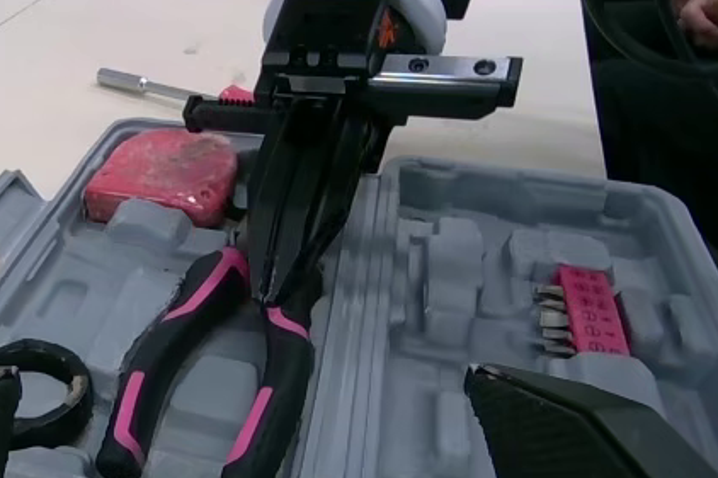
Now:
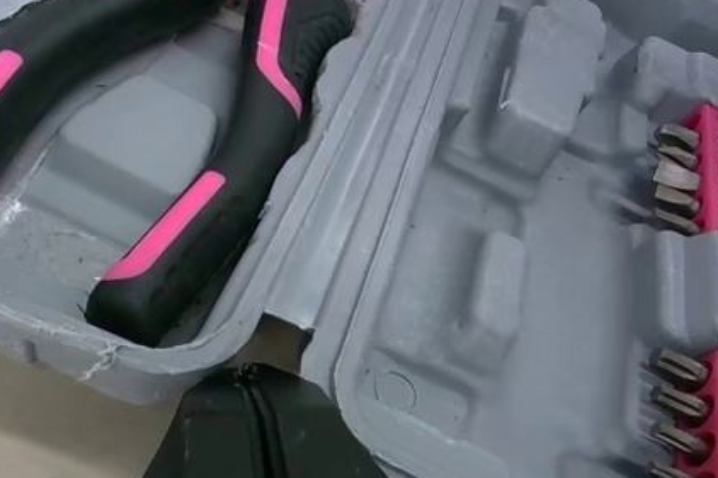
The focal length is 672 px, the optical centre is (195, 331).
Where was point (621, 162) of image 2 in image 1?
[522, 315]
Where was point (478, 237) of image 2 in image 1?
[433, 398]
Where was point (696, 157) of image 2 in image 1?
[564, 302]
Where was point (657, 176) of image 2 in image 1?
[542, 322]
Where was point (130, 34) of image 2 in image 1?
[194, 336]
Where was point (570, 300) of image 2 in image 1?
hidden
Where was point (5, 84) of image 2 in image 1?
[140, 389]
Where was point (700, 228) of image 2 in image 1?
[575, 351]
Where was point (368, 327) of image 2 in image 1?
[373, 474]
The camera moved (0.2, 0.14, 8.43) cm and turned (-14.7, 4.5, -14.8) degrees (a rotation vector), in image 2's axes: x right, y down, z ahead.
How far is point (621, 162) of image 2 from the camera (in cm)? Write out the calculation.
Match in image 1: (522, 315)
Lens distortion: too large to triangulate
Depth by eye ≈ 15.5 cm
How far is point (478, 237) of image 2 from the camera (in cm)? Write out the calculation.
Match in image 1: (433, 398)
Lens distortion: small
With the camera's turn undone = (433, 398) rotated by (14.7, -4.5, 14.8) degrees = (372, 278)
Parallax in x = 372 - 478 = -106 px
Pixels from centre = 372 - 195 = 177 px
Depth = (focal length * move right - pixels from centre * move ahead) / parallax = (672 * 0.2 - 177 * 8.43) / (-106) = (134.4 - 1492.11) / (-106) = -1357.71 / (-106) = 12.8 cm
